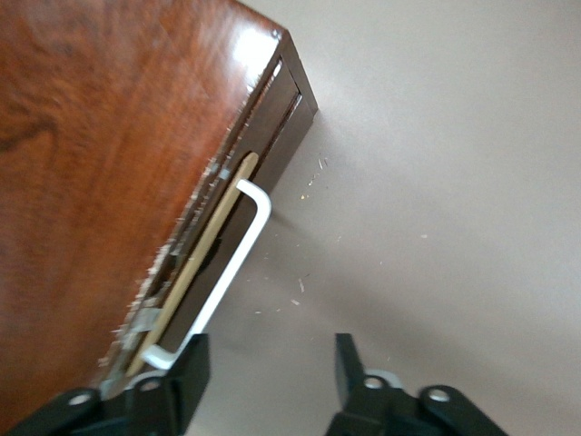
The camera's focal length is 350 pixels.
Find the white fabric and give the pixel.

no white fabric in this image

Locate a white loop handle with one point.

column 238, row 263

